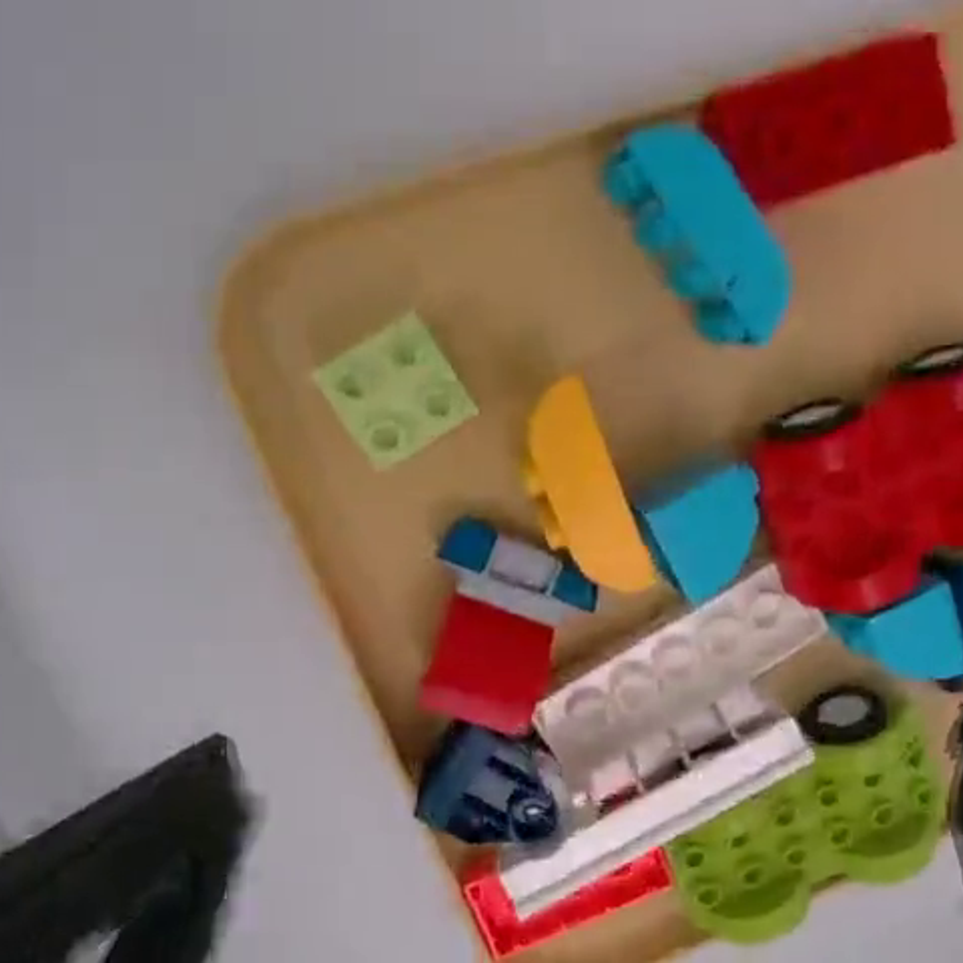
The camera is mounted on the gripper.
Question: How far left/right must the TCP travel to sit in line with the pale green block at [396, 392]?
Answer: left 2 inches

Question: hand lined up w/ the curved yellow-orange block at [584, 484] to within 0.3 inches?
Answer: nope

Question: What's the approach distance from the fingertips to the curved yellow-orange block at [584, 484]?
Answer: around 5 inches

